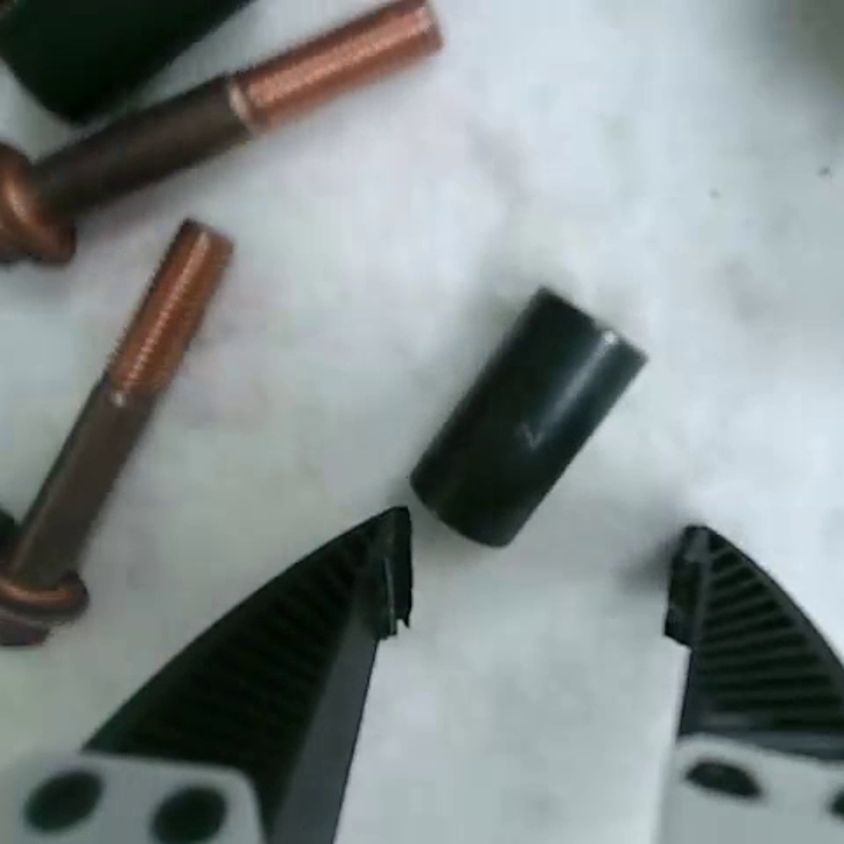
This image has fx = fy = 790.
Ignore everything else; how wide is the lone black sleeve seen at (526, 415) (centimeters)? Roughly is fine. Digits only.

2

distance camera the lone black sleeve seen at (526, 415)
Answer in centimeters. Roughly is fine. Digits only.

12

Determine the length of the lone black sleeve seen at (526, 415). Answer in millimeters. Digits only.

38

